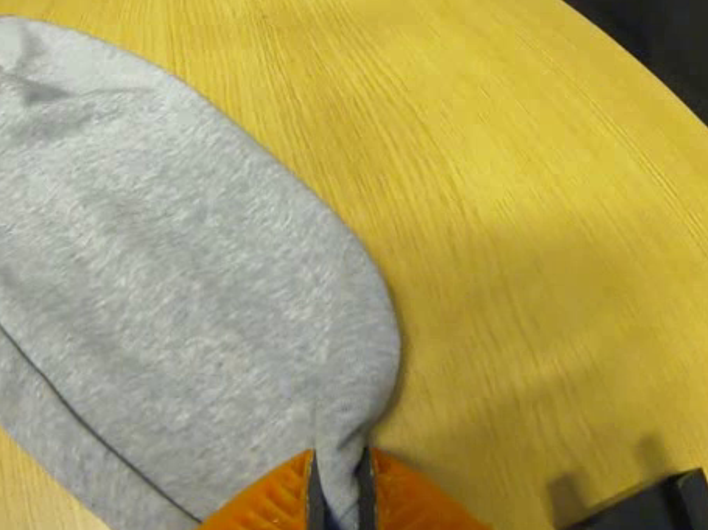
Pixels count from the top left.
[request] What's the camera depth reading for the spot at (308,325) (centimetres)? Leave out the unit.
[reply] 16.6
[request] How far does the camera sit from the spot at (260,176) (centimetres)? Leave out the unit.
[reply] 19.7
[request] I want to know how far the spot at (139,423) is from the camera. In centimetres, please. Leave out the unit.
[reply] 14.0
